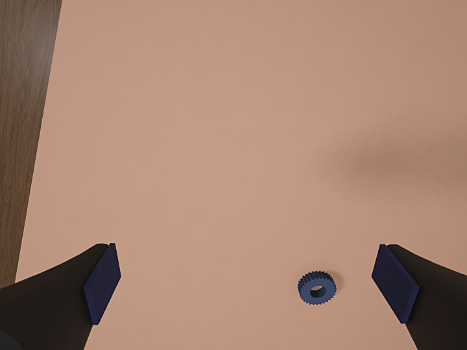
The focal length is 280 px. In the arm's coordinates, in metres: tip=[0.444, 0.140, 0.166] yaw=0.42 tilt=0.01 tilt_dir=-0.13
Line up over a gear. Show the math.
Gear: at (320, 293)
Spot straight below the gripper: (237, 165)
Error right in the picture ≈ 0.067 m
Error up in the picture ≈ -0.108 m
Picture right, in the arm's axes = (cos(yaw), sin(yaw)) = (cos(0.42), sin(0.42)) = (0.913, 0.408)
Picture up, in the arm's axes = (-sin(yaw), cos(yaw)) = (-0.408, 0.913)
Move = error right · picture right + error up · picture up = 0.067 · (0.913, 0.408) + (-0.108) · (-0.408, 0.913) = (0.105, -0.071) m
Goal = tip + move = (0.444, 0.140) + (0.105, -0.071) = (0.549, 0.069) m
Distance to move = √(0.105² + (-0.071)²) = 0.127 m
Lined up to begin with (within 0.02 m)? 0.127 ≥ 0.02, so no
